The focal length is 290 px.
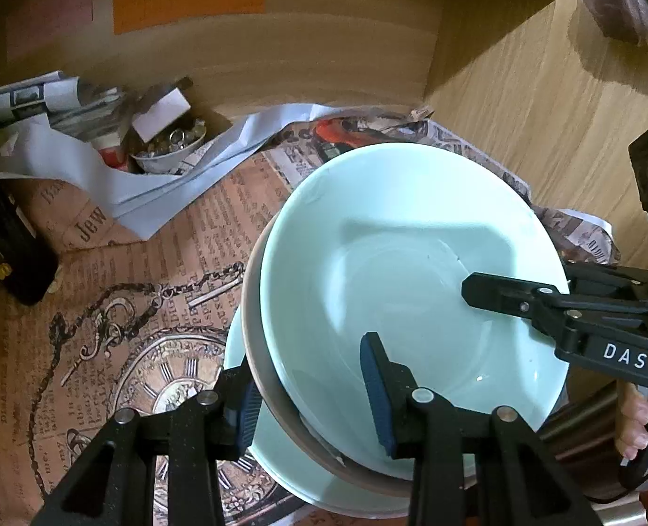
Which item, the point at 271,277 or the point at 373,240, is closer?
the point at 271,277

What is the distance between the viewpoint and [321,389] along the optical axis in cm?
9.7

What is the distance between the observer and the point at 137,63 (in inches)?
9.71

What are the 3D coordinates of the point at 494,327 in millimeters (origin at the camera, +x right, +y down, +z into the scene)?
(98, 36, 142)

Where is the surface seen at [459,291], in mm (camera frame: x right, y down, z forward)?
(78, 16, 153)

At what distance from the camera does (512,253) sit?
13.5 cm

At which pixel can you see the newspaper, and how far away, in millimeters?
(138, 265), 218 millimeters

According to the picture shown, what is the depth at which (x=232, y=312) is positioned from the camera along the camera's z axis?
8.01 inches

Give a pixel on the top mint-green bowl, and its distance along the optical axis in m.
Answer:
(410, 265), 0.155 m

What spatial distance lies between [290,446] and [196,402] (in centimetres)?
7.7

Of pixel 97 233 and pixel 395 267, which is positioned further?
pixel 97 233

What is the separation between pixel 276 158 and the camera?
0.352 m

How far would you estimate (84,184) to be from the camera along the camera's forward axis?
0.668 ft

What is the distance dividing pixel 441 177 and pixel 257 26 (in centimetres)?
34.4

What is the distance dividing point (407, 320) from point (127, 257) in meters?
0.239

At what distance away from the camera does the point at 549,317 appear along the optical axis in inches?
3.55

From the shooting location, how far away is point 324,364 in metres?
0.114

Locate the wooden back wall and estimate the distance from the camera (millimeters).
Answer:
(269, 59), 329 millimeters

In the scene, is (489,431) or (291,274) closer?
(489,431)

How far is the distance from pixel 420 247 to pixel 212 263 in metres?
0.166
